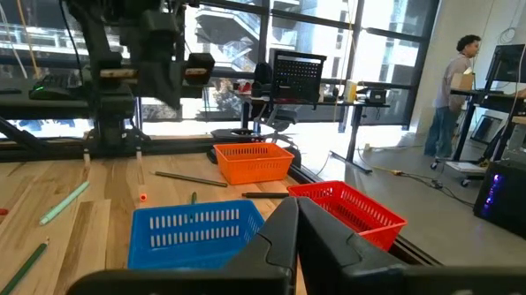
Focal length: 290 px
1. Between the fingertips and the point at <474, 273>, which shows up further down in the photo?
The point at <474, 273>
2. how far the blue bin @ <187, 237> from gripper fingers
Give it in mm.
302mm
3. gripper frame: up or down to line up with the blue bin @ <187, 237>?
Down
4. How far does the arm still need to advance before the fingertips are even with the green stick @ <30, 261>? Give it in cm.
16.3cm
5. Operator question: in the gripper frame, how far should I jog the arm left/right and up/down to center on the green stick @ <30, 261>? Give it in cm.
Left by 28.4cm, down by 16.5cm
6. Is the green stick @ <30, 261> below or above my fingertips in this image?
Below
